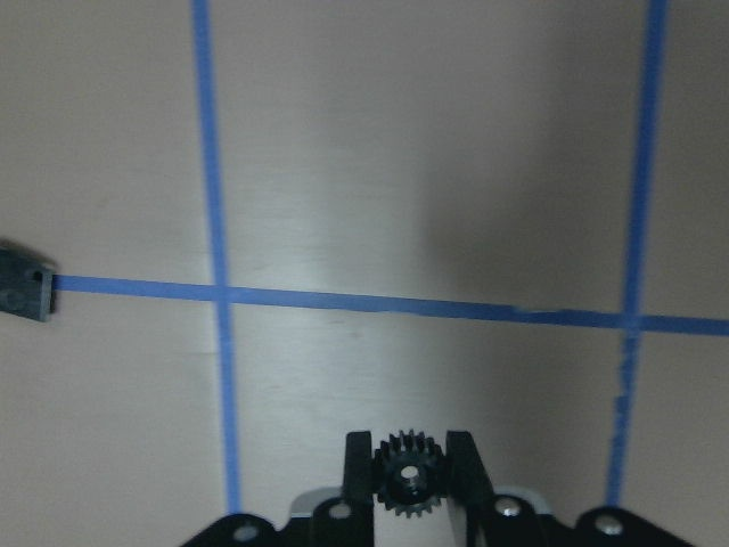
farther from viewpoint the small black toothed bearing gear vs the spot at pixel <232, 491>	The spot at pixel <232, 491>.
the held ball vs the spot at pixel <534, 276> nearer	Not in this picture.
